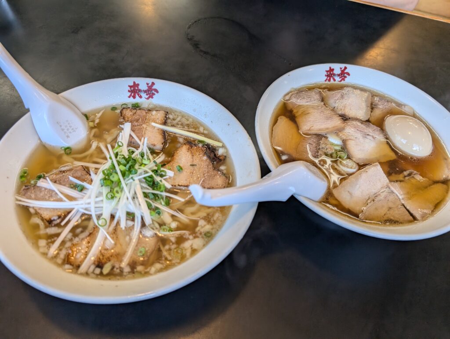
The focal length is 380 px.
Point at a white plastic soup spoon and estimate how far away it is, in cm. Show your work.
Position in the image: (268, 187)
Edges: (195, 199), (326, 179)
Size in pixels = √((326 − 195)² + (199 − 179)²) = 133 px
Actual size ≈ 11.8 cm
Distance = focal length × actual size ÷ size in pixels = 380 × 11.8 ÷ 133 = 33.7 cm
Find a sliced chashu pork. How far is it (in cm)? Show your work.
Position in the image: (114, 249)
Edges: (67, 252), (158, 242)
Size in pixels = √((158 − 67)² + (252 − 242)²) = 92 px
Actual size ≈ 8.3 cm
Distance = focal length × actual size ÷ size in pixels = 380 × 8.3 ÷ 92 = 34.3 cm
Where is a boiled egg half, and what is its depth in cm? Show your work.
Position in the image: (408, 135)
Edges: (386, 118), (431, 151)
Size in pixels = √((431 − 386)² + (151 − 118)²) = 56 px
Actual size ≈ 6.3 cm
Distance = focal length × actual size ÷ size in pixels = 380 × 6.3 ÷ 56 = 42.8 cm
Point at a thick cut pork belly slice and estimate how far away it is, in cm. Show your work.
Position in the image: (361, 187)
Edges: (340, 203), (382, 171)
Size in pixels = √((382 − 340)² + (203 − 171)²) = 53 px
Actual size ≈ 5.3 cm
Distance = focal length × actual size ÷ size in pixels = 380 × 5.3 ÷ 53 = 38.0 cm
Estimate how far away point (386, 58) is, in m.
0.57
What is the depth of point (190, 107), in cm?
45.0
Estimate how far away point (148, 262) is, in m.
0.35
